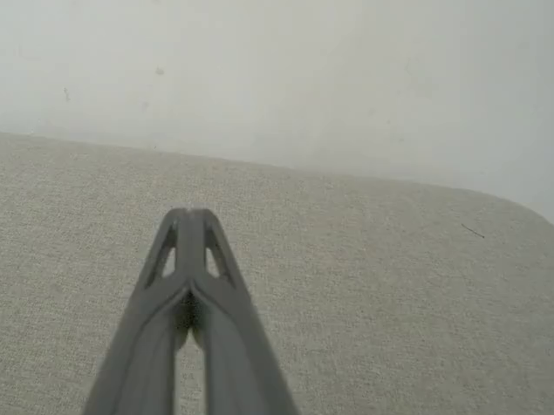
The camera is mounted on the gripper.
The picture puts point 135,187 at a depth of 36.1 centimeters.
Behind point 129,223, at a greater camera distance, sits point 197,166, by 9.5 centimeters.
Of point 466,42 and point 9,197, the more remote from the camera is point 466,42.
